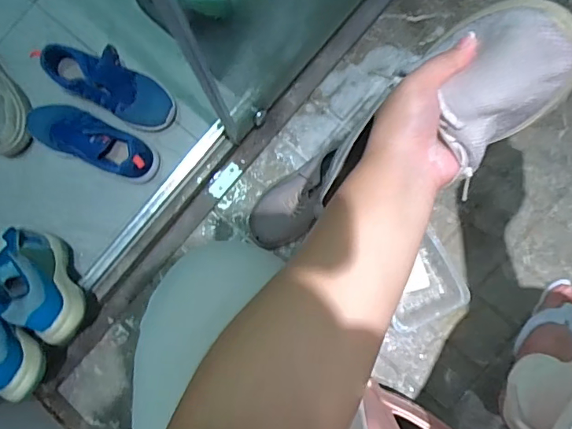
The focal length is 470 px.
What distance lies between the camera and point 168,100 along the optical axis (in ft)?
2.91

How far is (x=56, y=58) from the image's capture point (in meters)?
0.88

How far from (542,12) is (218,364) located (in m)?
0.32

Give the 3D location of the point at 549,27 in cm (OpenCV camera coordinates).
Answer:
(17.5, -12.5, 33.6)

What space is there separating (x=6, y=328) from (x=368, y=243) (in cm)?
64.5

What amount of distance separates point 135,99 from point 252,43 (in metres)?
0.26

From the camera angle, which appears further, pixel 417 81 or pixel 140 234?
pixel 140 234

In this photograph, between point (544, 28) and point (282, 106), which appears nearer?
point (544, 28)

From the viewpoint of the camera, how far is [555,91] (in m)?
0.36

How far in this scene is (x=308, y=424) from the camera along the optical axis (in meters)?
0.29

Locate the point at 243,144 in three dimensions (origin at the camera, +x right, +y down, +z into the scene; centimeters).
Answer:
(-8.4, -13.5, 90.7)

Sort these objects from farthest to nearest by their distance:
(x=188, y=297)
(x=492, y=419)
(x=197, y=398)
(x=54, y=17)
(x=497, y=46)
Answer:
(x=54, y=17) > (x=492, y=419) > (x=188, y=297) > (x=497, y=46) > (x=197, y=398)

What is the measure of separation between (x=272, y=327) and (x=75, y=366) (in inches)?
29.16

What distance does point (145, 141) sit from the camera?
0.86m

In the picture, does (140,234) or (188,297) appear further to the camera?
(140,234)

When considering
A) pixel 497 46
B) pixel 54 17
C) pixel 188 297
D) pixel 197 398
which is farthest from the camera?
pixel 54 17

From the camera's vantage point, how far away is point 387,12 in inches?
36.84

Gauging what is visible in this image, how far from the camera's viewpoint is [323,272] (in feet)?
1.08

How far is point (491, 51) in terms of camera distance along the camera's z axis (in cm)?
36.4

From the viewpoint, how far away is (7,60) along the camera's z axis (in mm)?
898

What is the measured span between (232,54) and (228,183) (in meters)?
0.26

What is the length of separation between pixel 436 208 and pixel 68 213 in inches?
27.42

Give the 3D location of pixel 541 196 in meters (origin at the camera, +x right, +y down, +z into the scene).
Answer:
(0.446, -0.032, 0.889)
